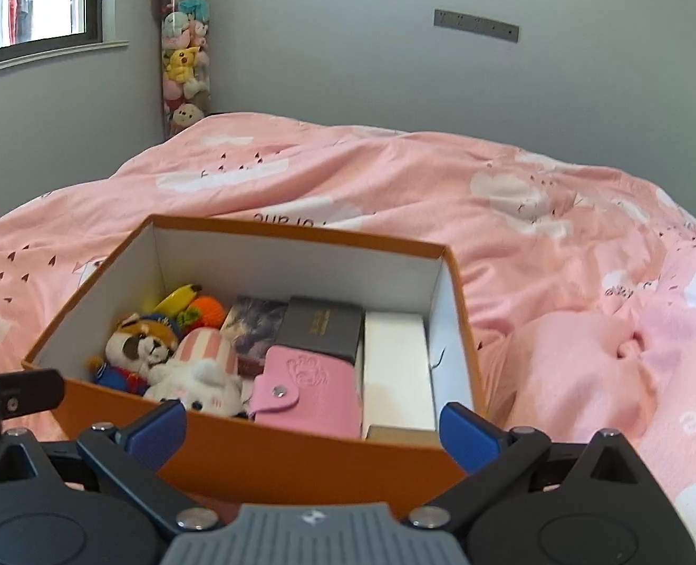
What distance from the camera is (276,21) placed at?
66.26 inches

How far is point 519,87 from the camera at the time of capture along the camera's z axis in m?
1.652

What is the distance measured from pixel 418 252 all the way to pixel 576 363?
0.170 meters

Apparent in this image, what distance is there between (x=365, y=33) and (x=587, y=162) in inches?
51.04

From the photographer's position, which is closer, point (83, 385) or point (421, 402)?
point (83, 385)

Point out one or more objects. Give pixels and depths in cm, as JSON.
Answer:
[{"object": "dark box", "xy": [321, 327], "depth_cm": 36.0}, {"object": "striped hat", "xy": [210, 349], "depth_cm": 28.6}, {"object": "pink duvet", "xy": [585, 251], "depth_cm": 59.6}, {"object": "toy banana", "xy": [176, 298], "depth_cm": 35.5}, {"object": "white box", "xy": [395, 367], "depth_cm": 33.7}, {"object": "raccoon plush", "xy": [142, 348], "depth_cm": 28.6}]

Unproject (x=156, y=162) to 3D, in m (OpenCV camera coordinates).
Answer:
(-0.405, -0.266, 0.751)

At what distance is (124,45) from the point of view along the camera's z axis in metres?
1.415

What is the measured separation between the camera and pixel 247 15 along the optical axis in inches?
65.85

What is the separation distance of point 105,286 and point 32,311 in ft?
0.513

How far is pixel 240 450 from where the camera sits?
202mm

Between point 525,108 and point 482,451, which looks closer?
point 482,451

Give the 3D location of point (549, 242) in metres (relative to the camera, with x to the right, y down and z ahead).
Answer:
(0.323, -0.068, 0.573)

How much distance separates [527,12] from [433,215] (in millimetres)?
1719

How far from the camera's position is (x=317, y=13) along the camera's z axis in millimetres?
1636

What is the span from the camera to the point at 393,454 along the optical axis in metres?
0.192

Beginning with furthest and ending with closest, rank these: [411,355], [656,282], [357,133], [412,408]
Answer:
[357,133]
[656,282]
[411,355]
[412,408]

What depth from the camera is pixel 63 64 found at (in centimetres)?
111.3
